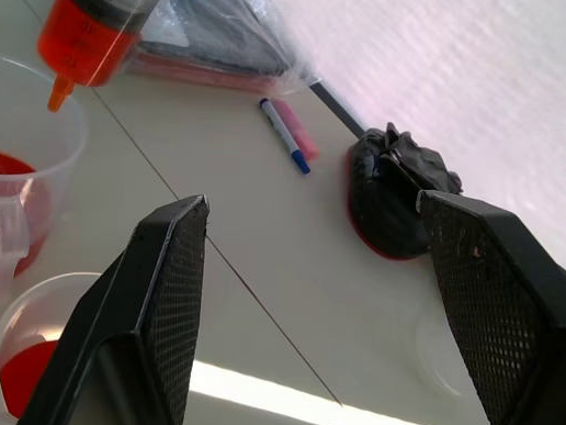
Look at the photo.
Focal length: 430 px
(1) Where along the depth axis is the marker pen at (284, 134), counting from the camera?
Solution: 0.560 m
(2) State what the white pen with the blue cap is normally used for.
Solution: It is normally used for writing or drawing.
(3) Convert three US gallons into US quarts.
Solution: 12 quarts.
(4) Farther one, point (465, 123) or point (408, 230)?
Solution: point (465, 123)
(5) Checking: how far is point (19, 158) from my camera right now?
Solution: 0.254 m
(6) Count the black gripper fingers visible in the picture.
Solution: Two gripper fingers.
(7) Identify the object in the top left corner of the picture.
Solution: It is a large syringe-like tube with reddish-orange contents and an orange tip.
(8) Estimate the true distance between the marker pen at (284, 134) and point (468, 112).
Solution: 0.370 m
